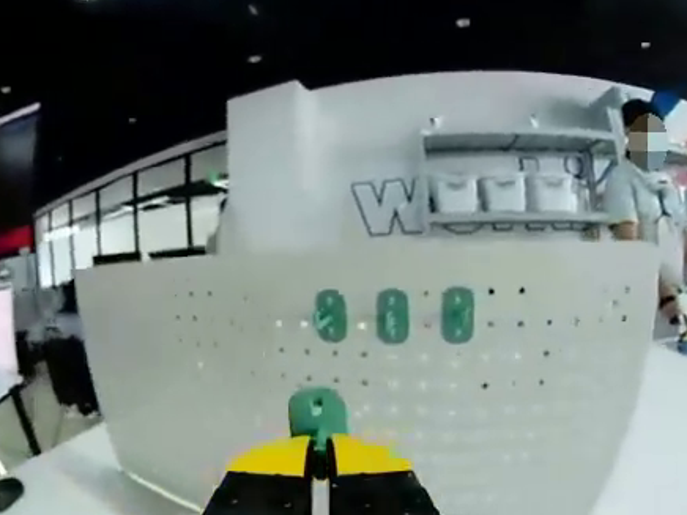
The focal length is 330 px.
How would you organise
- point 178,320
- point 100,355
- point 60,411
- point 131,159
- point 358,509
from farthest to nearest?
point 131,159 → point 60,411 → point 100,355 → point 178,320 → point 358,509

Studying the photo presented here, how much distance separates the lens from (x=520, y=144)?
7.043ft

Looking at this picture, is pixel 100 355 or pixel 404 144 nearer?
pixel 100 355

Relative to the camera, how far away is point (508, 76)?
92.56 inches

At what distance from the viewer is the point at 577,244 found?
218mm

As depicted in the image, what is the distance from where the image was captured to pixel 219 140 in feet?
11.921

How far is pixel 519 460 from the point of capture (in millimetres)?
236

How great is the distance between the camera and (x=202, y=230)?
3.790m

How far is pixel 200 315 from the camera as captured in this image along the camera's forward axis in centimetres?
31.8

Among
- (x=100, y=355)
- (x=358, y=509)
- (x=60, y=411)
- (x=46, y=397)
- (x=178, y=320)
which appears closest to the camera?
(x=358, y=509)

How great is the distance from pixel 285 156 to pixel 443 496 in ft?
9.008

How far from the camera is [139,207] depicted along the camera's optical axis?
4080mm

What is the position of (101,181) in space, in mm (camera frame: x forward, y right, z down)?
(4285, -3874, -1316)

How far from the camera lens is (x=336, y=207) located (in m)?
2.876

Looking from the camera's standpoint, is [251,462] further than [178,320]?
No

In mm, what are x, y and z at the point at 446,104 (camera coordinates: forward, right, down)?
(2541, 889, -1305)

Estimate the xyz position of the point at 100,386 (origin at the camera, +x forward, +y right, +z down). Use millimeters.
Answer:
(398, -386, 201)

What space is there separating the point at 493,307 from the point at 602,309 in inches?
4.01

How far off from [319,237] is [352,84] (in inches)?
57.01

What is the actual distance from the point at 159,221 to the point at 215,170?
1114 mm

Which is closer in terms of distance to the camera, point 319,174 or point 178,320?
point 178,320

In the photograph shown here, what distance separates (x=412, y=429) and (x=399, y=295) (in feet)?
0.400

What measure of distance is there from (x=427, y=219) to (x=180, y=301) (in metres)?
1.904
